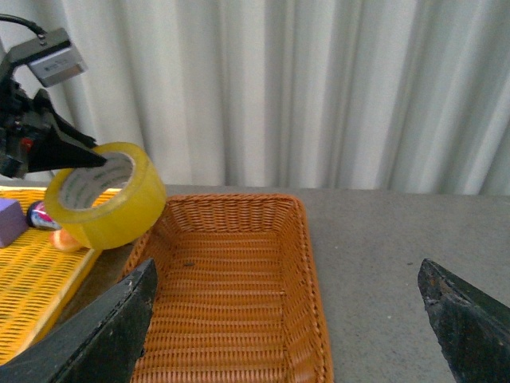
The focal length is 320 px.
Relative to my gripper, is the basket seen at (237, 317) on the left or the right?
My answer: left.
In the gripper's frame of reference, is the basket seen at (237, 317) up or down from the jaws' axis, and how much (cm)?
The gripper should go 26.5 cm down.
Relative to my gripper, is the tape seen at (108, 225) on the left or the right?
My answer: left.
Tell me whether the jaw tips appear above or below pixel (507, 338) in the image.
The jaw tips appear above pixel (507, 338) in the image.
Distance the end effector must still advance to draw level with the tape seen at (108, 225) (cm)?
About 16.9 cm.
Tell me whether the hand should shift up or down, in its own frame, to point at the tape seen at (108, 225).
It's down.
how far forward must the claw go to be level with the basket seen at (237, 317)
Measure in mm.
Still 194 mm.
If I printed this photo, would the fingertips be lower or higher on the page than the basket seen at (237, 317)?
The fingertips are higher in the photo.
